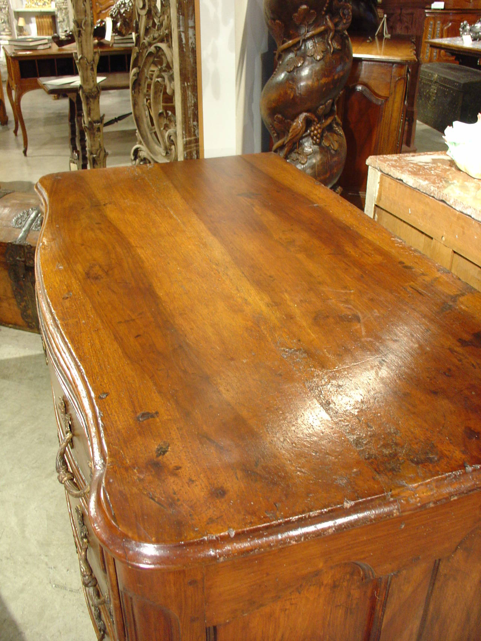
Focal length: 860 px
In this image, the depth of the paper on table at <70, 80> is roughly 4.1 metres.
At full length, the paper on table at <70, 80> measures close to 0.3 metres.
